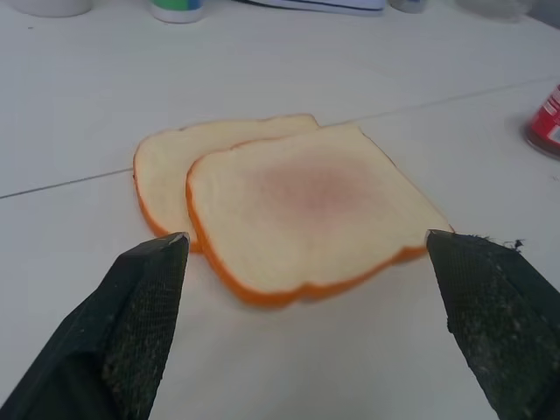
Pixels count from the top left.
Seen from the camera, which is farther off, the spot at (326, 140) or the spot at (329, 279)?
Answer: The spot at (326, 140)
What's the camera's distance to the spot at (268, 192)? Measure in centimetres.
Answer: About 20.2 cm
Tell me if the spot at (47, 213) is beyond 10 cm from the camera. (Y/N)
Answer: Y
The spot at (85, 233) vs the spot at (173, 242): how much deeper into the scene is the first? Measure in centimetres.
Answer: About 8.8 cm
what depth is the spot at (140, 324) at
Measure in centimetres.
Answer: About 6.7 cm
Measure the straight-line distance from the spot at (173, 242) to the spot at (268, 192). Measure in centimetres.
Answer: About 11.7 cm
